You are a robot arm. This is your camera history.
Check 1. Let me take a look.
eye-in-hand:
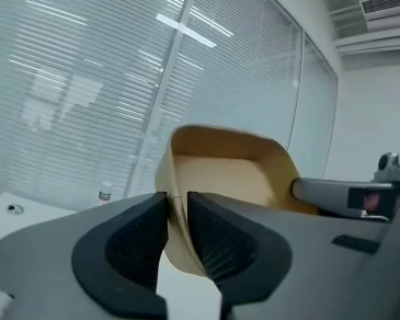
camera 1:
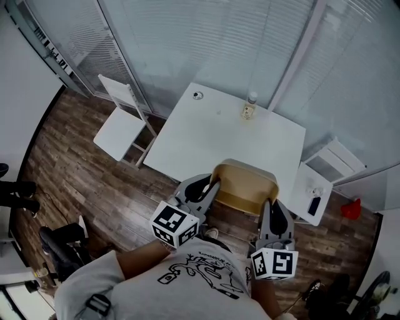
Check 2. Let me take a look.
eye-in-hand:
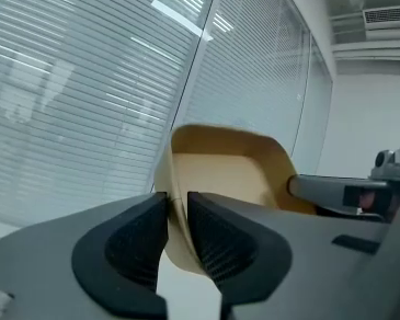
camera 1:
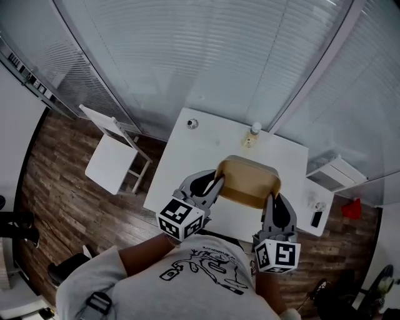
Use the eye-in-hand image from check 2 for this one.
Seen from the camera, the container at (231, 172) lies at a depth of 20 cm.
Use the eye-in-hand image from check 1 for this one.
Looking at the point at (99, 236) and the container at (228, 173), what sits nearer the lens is the point at (99, 236).
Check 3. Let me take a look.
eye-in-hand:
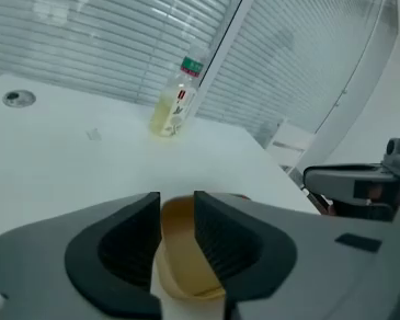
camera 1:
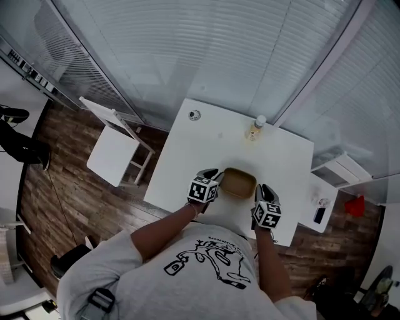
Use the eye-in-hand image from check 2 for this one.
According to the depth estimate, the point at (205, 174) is 17 cm from the camera.
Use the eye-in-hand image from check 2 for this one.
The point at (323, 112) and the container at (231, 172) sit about 206 cm from each other.
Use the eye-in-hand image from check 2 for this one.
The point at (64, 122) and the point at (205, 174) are 41 cm apart.
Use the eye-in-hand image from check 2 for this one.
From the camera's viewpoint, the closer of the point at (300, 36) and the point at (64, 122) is the point at (64, 122).
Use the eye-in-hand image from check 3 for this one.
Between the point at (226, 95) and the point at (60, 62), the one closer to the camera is the point at (60, 62).
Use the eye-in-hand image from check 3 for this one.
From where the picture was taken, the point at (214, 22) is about 34 cm away.
